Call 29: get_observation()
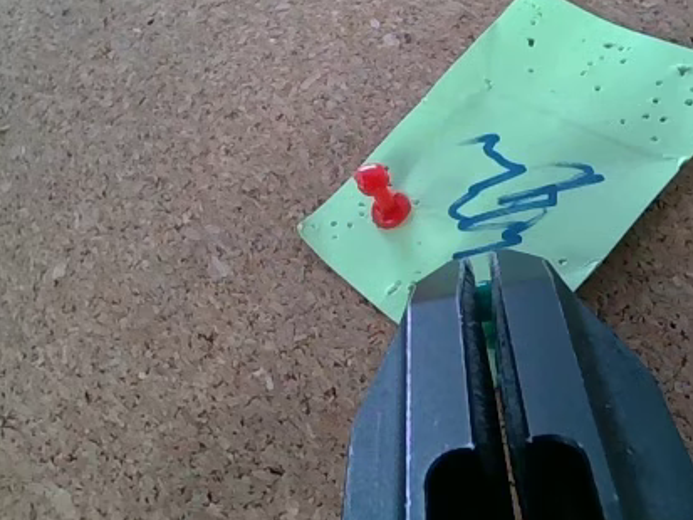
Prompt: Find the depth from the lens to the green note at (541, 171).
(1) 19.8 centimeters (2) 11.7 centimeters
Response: 2

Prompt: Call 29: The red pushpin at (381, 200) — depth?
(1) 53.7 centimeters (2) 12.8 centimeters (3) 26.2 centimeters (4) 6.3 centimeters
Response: 2

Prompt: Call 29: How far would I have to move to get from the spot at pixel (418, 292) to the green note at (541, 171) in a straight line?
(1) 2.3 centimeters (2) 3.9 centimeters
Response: 2

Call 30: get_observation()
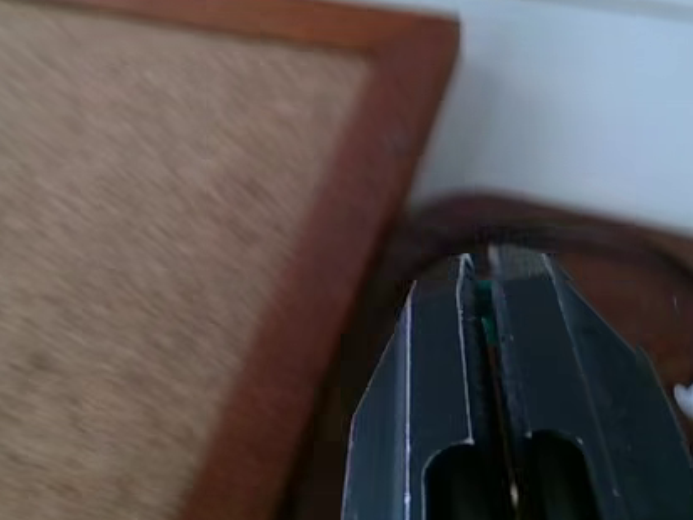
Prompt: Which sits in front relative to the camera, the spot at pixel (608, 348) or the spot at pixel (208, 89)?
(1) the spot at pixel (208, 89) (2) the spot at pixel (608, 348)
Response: 2

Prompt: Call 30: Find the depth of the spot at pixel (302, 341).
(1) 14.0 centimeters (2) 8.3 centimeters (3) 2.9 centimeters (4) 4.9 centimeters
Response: 1

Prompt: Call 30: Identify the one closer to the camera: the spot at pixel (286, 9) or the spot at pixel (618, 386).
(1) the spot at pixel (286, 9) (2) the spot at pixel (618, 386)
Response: 2

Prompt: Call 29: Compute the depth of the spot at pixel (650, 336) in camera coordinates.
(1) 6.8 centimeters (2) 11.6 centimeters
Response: 2

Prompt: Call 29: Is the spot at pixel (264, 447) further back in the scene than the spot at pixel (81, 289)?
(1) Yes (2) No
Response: 2

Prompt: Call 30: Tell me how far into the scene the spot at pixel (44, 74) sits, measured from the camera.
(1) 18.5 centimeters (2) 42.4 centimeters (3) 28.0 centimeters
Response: 1

